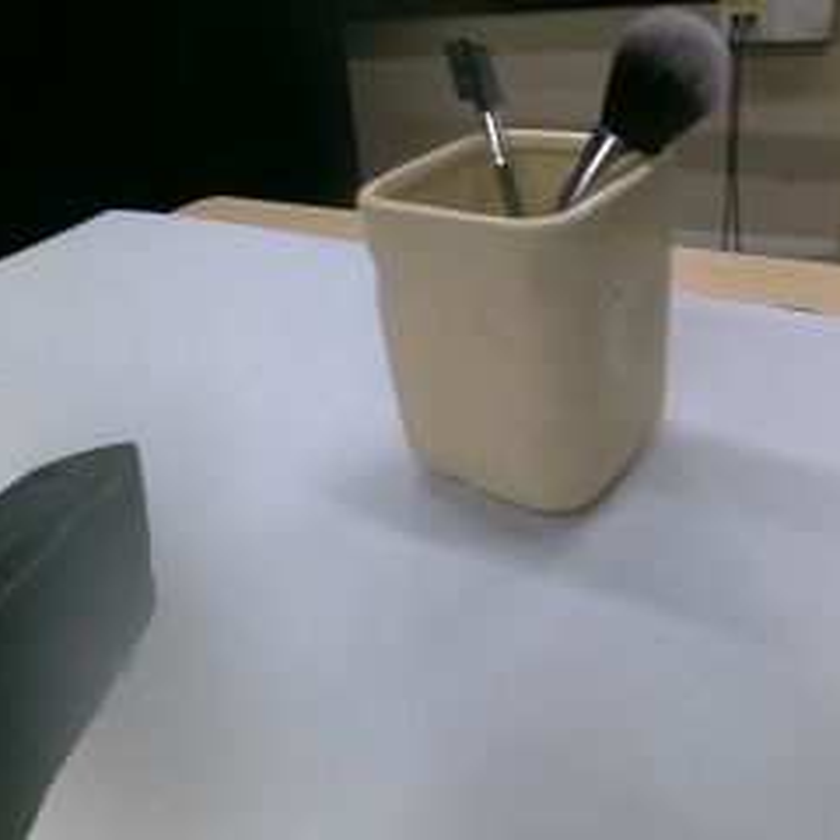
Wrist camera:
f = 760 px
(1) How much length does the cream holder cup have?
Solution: 0.134 m
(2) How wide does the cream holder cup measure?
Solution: 0.095 m
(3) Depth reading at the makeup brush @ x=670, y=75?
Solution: 0.217 m
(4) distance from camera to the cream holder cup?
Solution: 0.214 m
